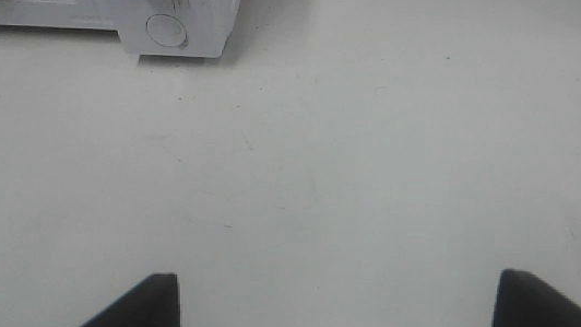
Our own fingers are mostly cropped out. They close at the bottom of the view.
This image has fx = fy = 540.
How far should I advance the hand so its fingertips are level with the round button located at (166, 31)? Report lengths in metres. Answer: About 0.412 m, forward only.
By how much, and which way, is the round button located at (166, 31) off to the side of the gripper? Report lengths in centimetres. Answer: Just about 14.6 cm to the left.
